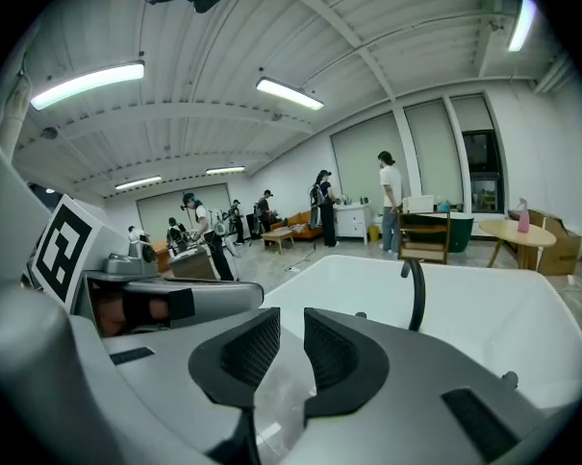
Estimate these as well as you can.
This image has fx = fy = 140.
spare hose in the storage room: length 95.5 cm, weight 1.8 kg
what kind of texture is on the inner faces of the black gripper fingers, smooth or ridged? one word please ridged
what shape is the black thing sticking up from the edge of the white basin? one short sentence it's curved over at the top like a hook.
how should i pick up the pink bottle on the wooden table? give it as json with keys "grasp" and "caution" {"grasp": "hold it around the body and keep it upright", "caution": "don't squeeze hard, in case it has liquid in it"}
which of the spot at (339, 279) and the spot at pixel (417, 291) does the camera see from farther away The spot at (339, 279).
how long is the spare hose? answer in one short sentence the spare hose is 95.5 cm long.
If I drew a straight line from the spot at pixel (417, 291) to the spot at (339, 279), how long would it be? About 0.87 m.
Please tell me whether the spot at (282, 154) or the spot at (386, 248) is farther from the camera. The spot at (282, 154).
